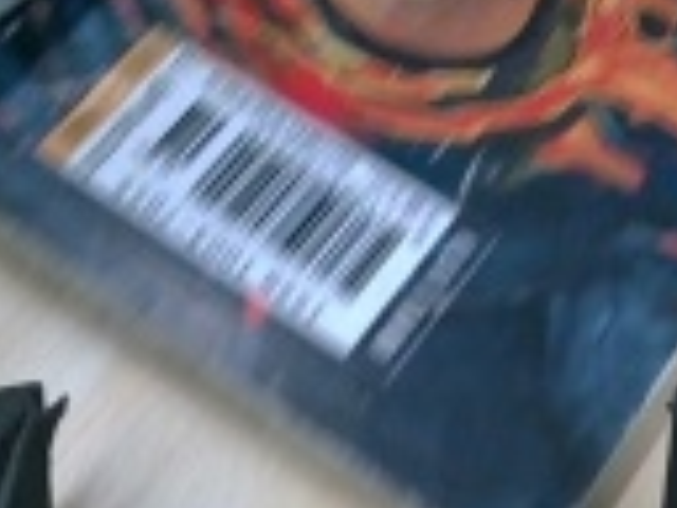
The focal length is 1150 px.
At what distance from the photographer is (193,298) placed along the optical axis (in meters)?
0.111

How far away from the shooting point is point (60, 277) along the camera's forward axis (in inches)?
4.54

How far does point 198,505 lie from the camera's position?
109 mm

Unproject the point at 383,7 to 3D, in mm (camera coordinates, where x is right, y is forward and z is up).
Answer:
(5, 132, 27)

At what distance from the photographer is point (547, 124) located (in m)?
0.126

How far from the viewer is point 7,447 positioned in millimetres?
82

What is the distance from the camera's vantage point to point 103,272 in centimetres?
11.2

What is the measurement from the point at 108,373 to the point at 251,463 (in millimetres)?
17

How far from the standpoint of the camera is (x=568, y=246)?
11.8cm

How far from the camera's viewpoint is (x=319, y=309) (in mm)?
112

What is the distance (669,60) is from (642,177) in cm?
1.7

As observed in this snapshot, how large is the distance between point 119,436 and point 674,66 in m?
0.073

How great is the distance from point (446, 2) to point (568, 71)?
1.6cm

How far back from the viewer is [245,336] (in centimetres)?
11.0

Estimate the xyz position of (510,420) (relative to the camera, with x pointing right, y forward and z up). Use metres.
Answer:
(0.016, 0.107, -0.016)

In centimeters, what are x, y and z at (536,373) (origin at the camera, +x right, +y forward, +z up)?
(1.9, 11.0, -1.1)

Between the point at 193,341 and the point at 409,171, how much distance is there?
0.029 m

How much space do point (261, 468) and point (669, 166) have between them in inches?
2.08
